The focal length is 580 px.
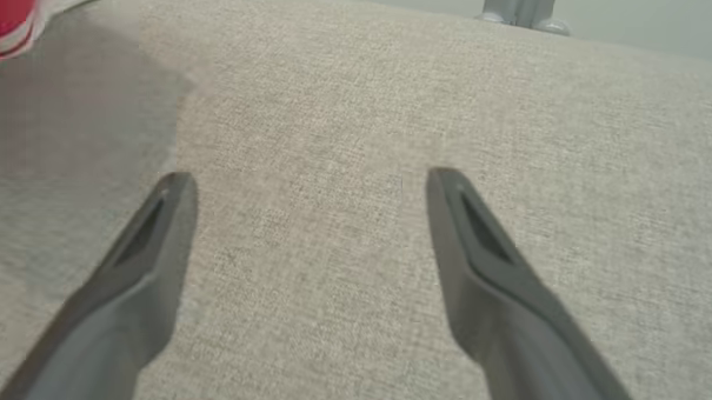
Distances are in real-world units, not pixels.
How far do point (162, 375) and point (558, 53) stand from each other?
271mm

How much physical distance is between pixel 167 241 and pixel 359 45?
0.245m

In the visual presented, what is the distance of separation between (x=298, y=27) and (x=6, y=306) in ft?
0.712

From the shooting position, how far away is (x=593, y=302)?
0.190 meters

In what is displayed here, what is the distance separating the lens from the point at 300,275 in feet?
0.616

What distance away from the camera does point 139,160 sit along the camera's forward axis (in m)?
0.223

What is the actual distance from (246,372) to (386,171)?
3.83 inches

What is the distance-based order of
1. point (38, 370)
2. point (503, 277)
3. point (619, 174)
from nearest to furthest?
point (38, 370) < point (503, 277) < point (619, 174)

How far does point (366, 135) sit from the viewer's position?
0.800ft

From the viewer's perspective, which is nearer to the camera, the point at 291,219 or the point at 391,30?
the point at 291,219

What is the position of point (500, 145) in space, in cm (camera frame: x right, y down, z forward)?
(5.9, -2.3, 24.6)

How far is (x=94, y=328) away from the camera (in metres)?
0.071

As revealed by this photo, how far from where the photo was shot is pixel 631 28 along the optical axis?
0.629 m

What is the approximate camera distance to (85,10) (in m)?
0.321

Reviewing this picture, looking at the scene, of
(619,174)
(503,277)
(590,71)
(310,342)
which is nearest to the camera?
(503,277)

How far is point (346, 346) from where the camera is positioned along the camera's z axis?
6.77 inches

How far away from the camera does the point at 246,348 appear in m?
0.169

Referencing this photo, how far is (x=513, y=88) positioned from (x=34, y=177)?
0.713 ft

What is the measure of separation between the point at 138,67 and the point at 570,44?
0.246 m

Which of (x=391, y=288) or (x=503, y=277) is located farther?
(x=391, y=288)

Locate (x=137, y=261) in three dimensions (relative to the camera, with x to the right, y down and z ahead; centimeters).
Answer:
(-3.1, 0.9, 8.1)

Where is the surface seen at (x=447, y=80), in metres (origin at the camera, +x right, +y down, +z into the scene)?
(0.044, -0.058, 0.285)

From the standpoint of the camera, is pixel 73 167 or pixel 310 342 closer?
pixel 310 342
